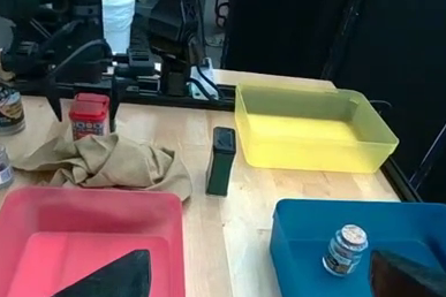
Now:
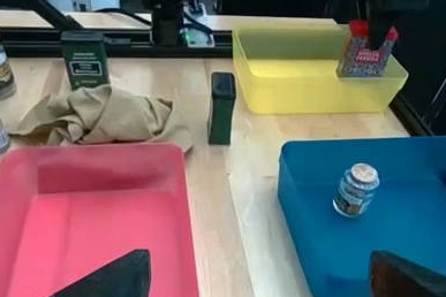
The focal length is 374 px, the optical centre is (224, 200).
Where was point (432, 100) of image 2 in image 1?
[422, 160]
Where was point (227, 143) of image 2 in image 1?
[224, 194]
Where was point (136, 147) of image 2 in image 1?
[136, 194]
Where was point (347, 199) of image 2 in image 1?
[336, 259]
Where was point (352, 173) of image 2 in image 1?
[342, 234]
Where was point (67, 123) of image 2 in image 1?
[72, 166]
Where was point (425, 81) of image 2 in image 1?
[416, 142]
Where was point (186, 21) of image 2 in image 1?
[192, 76]
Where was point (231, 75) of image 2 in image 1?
[232, 130]
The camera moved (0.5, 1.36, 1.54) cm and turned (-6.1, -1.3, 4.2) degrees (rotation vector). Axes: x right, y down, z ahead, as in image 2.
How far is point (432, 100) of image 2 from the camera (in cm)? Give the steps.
Same point in image 1: (422, 160)
Lens distortion: small
Corrected for the turn = (422, 160) rotated by (6.1, 1.3, -4.2) degrees = (432, 103)
Parallax in y = 103 - 100 = 3 px, too small to triangulate
Depth ≈ 156.0 cm
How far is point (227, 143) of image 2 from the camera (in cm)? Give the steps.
Same point in image 1: (224, 194)
Lens distortion: small
Corrected for the turn = (224, 194) rotated by (6.1, 1.3, -4.2) degrees = (231, 154)
Parallax in y = 154 - 143 = 11 px
Pixels from centre = 154 - 200 = -46 px
Depth = (focal length × move down - pixels from centre × move ahead) / parallax = (374 × 1.36 - (-46) × 1.54) / 11 = (508.64 - (-70.84)) / 11 = 579.48 / 11 = 52.7 cm
